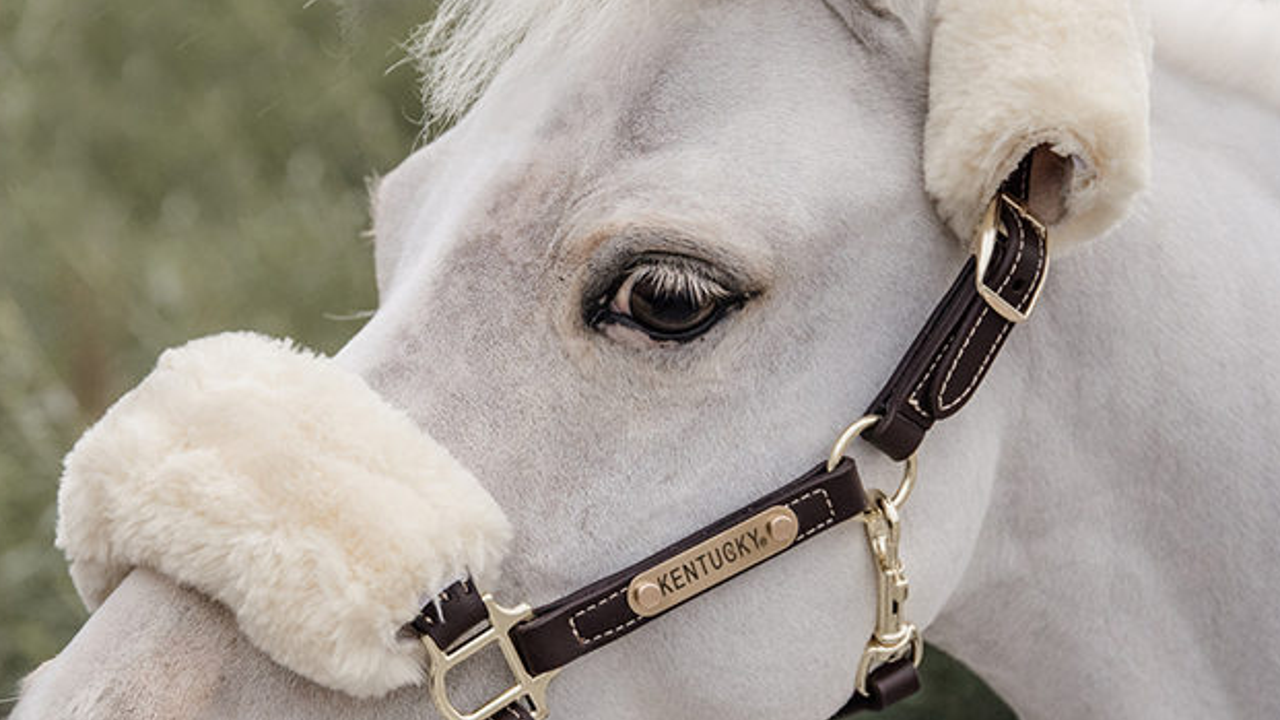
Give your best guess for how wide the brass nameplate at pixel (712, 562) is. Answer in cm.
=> 1.4 cm
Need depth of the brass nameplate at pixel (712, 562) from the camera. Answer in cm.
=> 76.7 cm
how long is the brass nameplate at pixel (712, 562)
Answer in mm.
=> 58 mm
